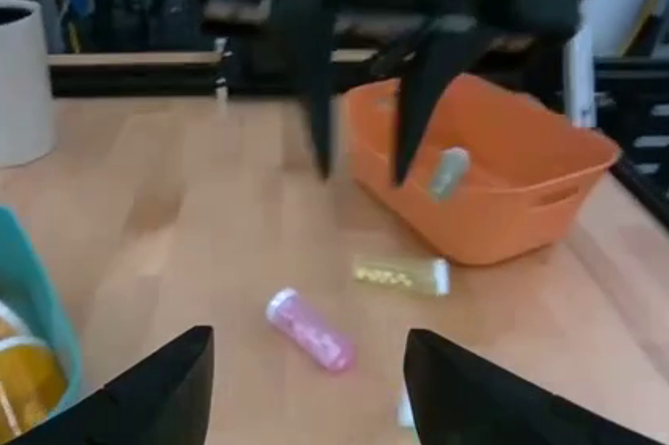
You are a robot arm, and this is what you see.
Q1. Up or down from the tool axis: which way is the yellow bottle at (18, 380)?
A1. down

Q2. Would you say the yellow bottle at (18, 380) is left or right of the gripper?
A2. left

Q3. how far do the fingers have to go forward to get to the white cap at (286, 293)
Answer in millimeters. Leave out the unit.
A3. 235

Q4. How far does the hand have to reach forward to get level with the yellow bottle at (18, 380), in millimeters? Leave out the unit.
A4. 153

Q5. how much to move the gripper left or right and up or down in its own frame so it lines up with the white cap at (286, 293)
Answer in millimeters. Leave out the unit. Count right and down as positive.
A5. (4, 85)

